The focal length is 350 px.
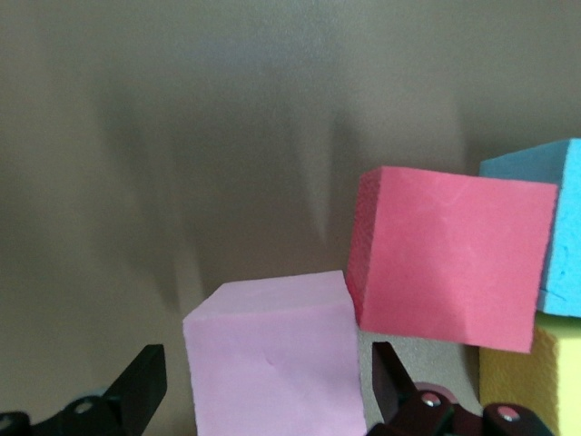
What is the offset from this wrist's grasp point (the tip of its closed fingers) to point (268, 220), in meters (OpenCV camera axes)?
(-0.002, -0.059, 0.017)

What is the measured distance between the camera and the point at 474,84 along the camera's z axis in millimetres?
171

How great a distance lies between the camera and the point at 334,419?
0.406 ft

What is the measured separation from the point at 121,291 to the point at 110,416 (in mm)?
100

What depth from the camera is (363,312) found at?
0.121m

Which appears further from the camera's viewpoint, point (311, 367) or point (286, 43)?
point (286, 43)

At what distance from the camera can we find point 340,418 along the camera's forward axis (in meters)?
0.124

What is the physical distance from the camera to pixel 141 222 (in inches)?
7.27

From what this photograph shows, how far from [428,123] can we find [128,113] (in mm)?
153

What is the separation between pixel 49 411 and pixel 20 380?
0.024 m

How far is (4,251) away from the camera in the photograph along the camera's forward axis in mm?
190

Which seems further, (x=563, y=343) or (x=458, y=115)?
(x=458, y=115)

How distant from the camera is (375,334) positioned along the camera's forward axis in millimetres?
181

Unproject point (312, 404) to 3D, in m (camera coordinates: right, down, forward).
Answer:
(0.007, 0.066, 0.124)

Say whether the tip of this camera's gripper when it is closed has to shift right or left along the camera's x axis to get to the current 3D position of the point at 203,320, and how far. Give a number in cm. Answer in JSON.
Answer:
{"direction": "left", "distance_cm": 2.1}

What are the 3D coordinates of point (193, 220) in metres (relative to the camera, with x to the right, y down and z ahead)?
(-0.052, 0.000, 0.183)

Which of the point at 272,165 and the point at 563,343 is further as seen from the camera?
the point at 272,165

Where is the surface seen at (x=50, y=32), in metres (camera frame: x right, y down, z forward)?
(-0.127, -0.098, 0.183)

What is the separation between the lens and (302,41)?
0.575ft

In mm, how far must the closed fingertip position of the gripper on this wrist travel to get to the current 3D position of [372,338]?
55

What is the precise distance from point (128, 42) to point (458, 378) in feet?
0.800

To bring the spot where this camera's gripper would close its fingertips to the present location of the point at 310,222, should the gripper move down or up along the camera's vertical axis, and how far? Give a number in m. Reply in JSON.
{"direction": "up", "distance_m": 0.058}

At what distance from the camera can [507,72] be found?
0.170 metres
